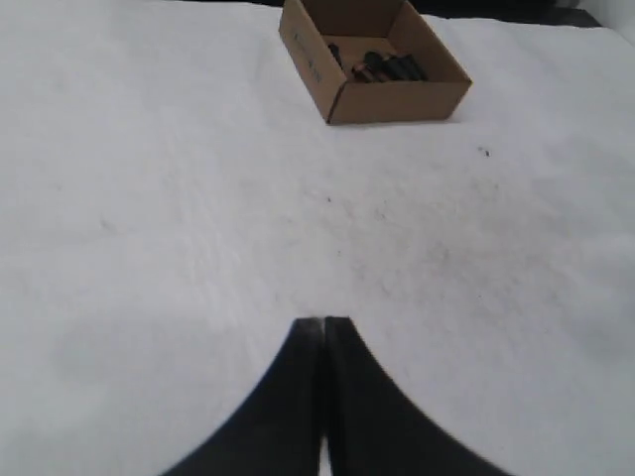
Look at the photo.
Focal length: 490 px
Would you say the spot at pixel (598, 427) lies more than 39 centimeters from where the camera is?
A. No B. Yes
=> A.
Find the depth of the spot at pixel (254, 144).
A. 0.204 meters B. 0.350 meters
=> B.
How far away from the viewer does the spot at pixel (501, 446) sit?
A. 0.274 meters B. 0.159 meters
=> A.
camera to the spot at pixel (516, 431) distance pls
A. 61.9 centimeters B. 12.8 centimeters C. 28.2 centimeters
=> C.
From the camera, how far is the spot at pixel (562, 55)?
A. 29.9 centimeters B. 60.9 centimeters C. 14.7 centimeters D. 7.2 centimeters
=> B.
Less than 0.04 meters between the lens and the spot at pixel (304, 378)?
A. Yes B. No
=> B.
